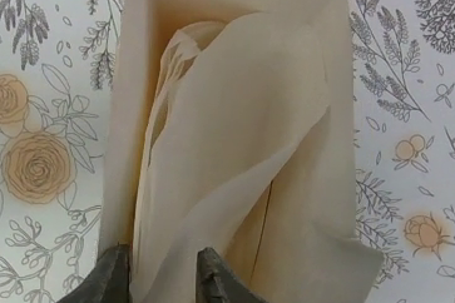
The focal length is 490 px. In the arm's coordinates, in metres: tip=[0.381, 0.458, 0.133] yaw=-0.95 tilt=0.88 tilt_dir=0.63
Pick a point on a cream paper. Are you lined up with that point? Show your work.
Cream paper: at (230, 158)
Going straight down, the gripper lands at: (161, 258)
Gap right in the image ≈ 0.020 m
Gap up in the image ≈ 0.030 m
Image right, in the arm's axes = (cos(yaw), sin(yaw)) = (cos(-0.95), sin(-0.95)) = (0.582, -0.813)
Image up, in the arm's axes = (-sin(yaw), cos(yaw)) = (0.813, 0.582)
Move = gap right × image right + gap up × image up = 0.020 × (0.582, -0.813) + 0.030 × (0.813, 0.582) = (0.036, 0.001) m
New position = tip + move = (0.381, 0.458) + (0.036, 0.001) = (0.417, 0.459) m
Distance to move = √(0.036² + 0.001²) = 0.036 m
Lined up (within 0.02 m)? 0.036 ≥ 0.02, so no
